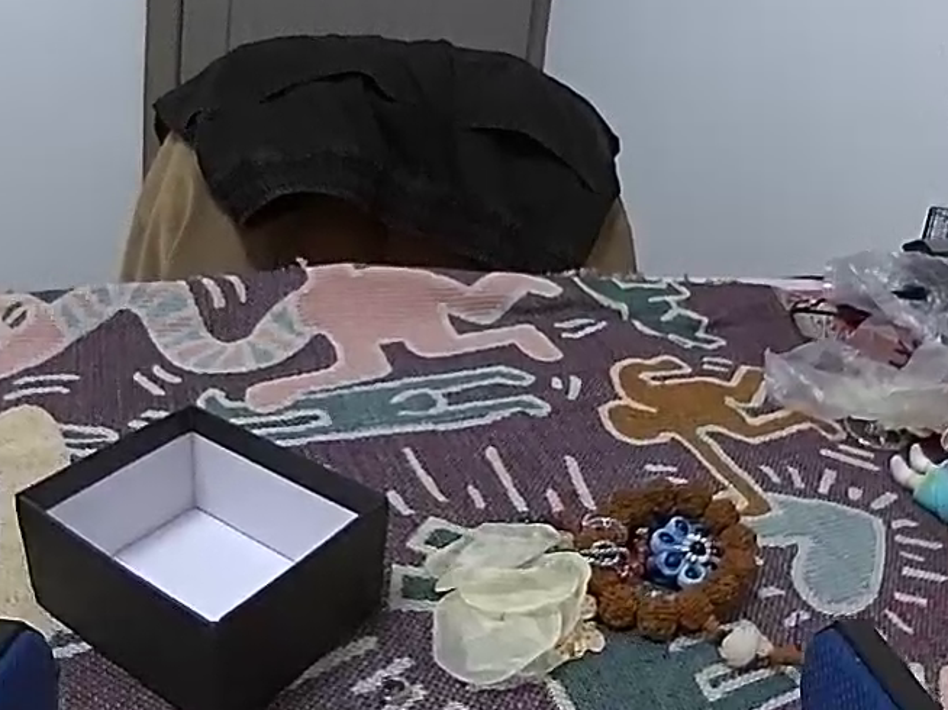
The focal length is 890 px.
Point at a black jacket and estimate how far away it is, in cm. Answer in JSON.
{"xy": [468, 152], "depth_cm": 90.6}
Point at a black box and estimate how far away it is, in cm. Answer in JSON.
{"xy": [210, 558], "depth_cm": 40.4}
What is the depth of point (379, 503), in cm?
36.2
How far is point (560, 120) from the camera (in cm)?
94.8
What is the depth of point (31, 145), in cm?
167.7
